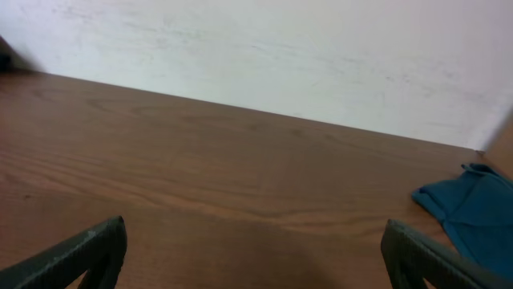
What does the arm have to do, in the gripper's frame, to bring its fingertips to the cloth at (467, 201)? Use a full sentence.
It's 317 millimetres right, 167 millimetres down and 245 millimetres forward in the gripper's frame.
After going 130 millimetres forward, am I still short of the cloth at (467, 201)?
Yep.
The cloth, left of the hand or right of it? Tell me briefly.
Right!
